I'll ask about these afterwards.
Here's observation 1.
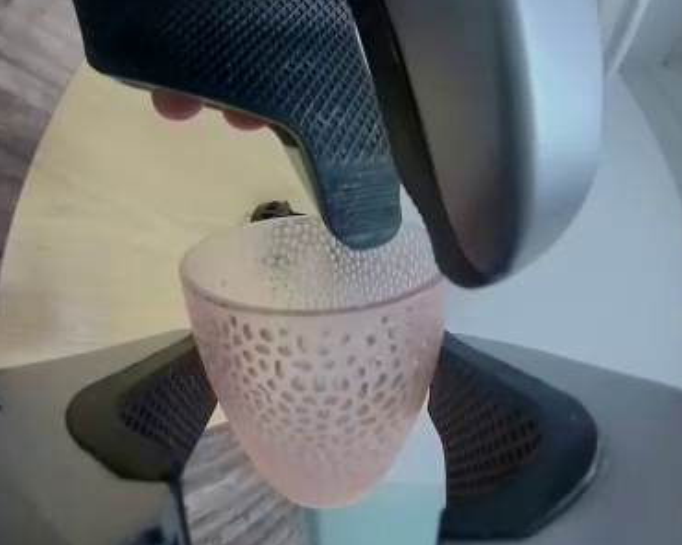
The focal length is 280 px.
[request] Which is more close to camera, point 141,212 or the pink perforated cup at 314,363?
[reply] pink perforated cup at 314,363
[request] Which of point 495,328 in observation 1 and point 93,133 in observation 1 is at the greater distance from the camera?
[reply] point 495,328 in observation 1
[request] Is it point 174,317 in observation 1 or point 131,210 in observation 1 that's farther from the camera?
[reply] point 174,317 in observation 1
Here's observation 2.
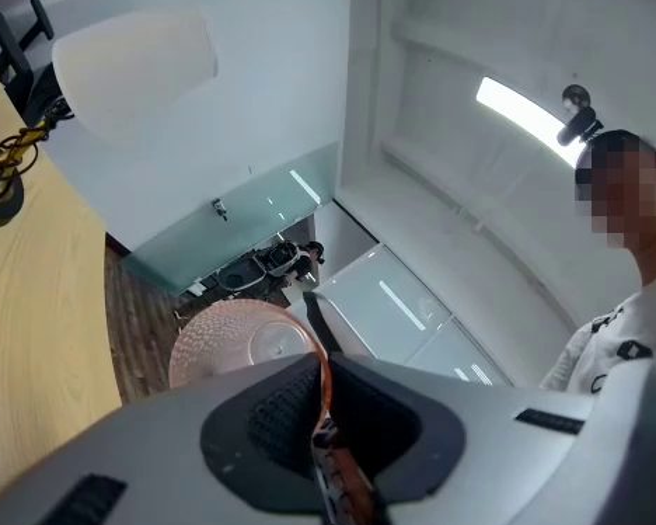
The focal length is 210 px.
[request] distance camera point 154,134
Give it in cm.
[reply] 93.5
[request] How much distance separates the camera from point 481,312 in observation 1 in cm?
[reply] 138.5
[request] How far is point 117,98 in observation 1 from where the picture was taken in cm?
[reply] 21.7
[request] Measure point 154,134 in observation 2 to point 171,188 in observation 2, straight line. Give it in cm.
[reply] 43.0
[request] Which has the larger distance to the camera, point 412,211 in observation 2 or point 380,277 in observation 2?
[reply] point 412,211 in observation 2
